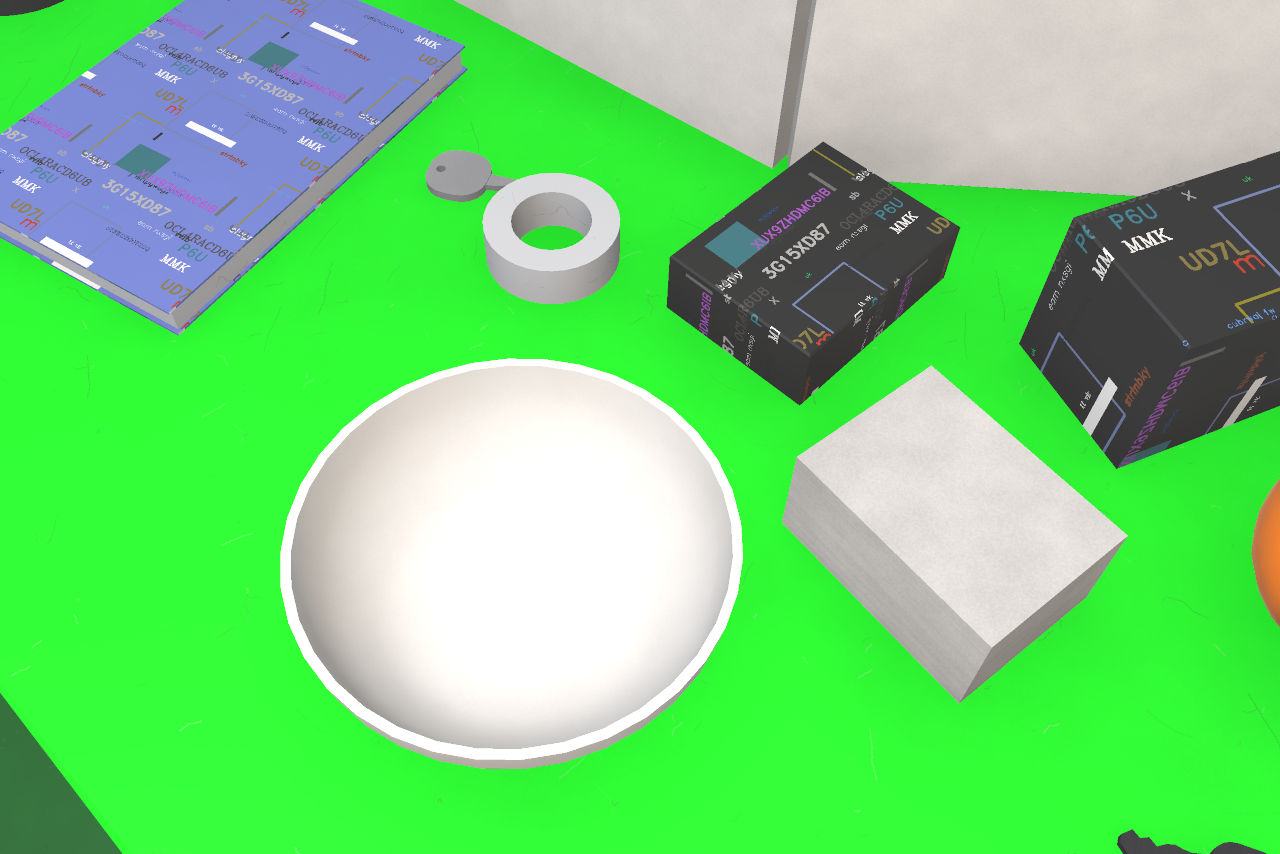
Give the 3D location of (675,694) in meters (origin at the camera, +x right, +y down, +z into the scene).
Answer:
(0.010, 0.073, 0.338)

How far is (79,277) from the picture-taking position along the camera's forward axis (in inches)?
19.23

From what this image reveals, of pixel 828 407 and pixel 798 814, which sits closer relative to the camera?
pixel 798 814

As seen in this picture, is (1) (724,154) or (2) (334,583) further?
(1) (724,154)

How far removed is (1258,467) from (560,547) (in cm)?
25.6

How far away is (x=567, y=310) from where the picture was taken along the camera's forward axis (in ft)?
1.594

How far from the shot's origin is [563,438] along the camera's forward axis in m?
0.420

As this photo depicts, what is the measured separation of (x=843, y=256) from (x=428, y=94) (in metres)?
0.211

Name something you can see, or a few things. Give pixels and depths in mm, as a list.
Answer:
- key [462, 176]: 523 mm
- box [810, 270]: 460 mm

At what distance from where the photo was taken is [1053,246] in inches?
20.17

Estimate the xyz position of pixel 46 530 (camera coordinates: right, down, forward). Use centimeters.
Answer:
(-20.4, 3.6, 42.3)

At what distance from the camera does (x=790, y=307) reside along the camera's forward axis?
44.9 centimetres

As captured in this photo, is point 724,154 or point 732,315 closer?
point 732,315

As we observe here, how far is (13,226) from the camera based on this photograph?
0.487 meters

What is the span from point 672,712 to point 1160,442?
0.669ft

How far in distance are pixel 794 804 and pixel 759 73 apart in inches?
11.41

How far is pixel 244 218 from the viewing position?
492 mm

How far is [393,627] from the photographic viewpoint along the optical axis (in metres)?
0.395
